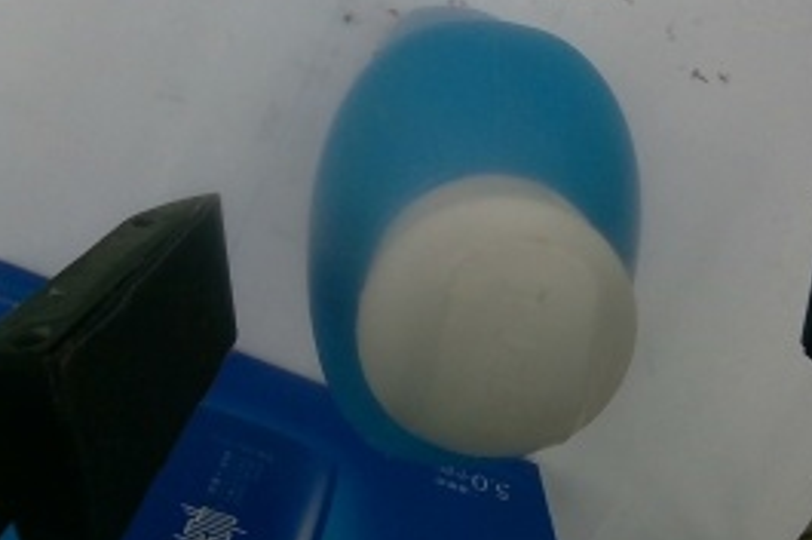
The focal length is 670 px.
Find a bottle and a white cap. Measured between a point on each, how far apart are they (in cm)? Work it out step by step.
Bottle: pixel (476, 213), depth ≈ 7.5 cm
White cap: pixel (497, 299), depth ≈ 7.3 cm
Offset across the image ≈ 0.9 cm
Depth offset = 7.5 − 7.3 = 0.2 cm
Straight-line distance = √(offset across the image² + depth offset²) = √(0.9² + 0.2²) = 0.9 cm
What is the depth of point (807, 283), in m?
0.287
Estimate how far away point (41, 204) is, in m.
0.257
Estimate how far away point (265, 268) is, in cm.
26.9
